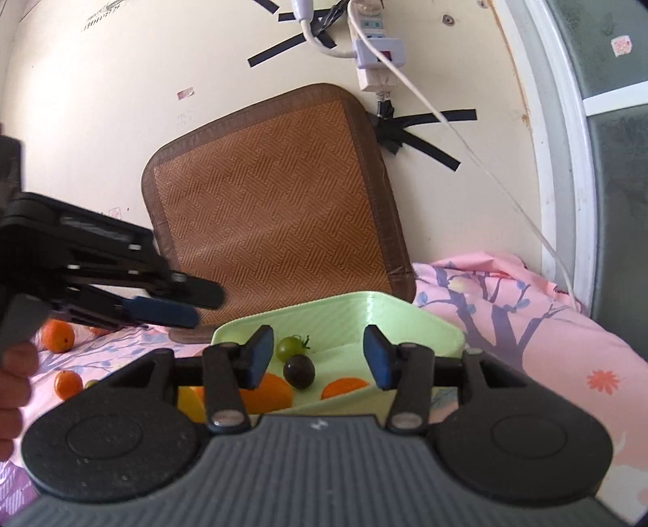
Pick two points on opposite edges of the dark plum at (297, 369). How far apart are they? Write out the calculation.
Physical size: about 2.9 cm
Opposite edges: (287, 359), (312, 384)
Apparent size = sqrt((312 - 287)^2 + (384 - 359)^2) = 35 px
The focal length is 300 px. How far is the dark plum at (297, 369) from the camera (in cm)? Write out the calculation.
Depth = focal length * physical size / apparent size = 300 * 2.9 / 35 = 24.9 cm
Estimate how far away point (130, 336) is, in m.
0.44
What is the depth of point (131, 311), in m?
0.18
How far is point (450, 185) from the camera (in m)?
0.41
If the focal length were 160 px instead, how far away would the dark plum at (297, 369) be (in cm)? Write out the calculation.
Depth = focal length * physical size / apparent size = 160 * 2.9 / 35 = 13.3 cm
